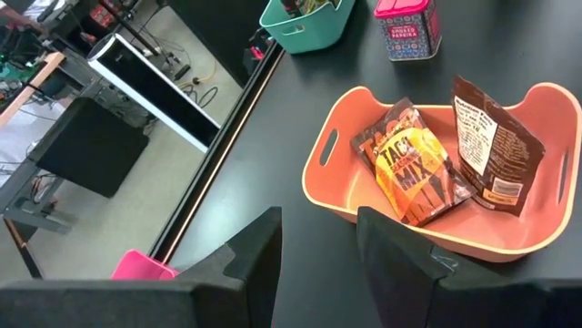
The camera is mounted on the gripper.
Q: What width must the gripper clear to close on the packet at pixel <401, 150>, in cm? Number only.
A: 7.4
